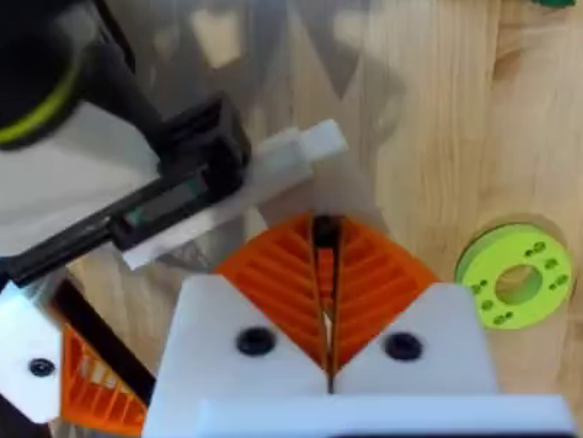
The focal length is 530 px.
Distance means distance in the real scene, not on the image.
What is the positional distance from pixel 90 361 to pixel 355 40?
0.802ft

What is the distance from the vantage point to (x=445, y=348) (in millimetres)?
139

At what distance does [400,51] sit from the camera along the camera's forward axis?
13.66 inches

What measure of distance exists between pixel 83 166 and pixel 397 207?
11.47 inches

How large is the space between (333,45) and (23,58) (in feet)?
0.980

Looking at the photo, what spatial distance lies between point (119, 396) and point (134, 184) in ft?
0.436

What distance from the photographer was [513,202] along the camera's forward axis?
397mm

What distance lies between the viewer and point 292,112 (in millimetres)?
363

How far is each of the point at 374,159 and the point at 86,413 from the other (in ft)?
0.789

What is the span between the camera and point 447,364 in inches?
5.28

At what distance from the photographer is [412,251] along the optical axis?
0.412m

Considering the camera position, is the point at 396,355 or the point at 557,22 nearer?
the point at 396,355

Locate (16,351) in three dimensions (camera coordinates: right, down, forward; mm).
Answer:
(-109, 52, 217)

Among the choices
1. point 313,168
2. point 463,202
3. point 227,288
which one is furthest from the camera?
point 463,202

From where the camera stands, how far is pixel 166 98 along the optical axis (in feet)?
1.169

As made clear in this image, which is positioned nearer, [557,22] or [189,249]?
[557,22]

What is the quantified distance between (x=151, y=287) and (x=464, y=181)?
0.825ft

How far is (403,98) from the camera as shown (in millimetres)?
360

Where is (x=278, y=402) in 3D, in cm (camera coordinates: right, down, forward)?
(-0.3, 4.0, 11.8)

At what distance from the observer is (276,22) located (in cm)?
33.7

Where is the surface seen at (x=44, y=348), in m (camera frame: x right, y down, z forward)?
(-0.099, 0.052, 0.219)

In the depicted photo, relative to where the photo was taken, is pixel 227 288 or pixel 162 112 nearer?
pixel 227 288

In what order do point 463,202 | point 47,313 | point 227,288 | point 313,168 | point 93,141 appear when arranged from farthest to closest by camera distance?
point 463,202
point 47,313
point 313,168
point 227,288
point 93,141
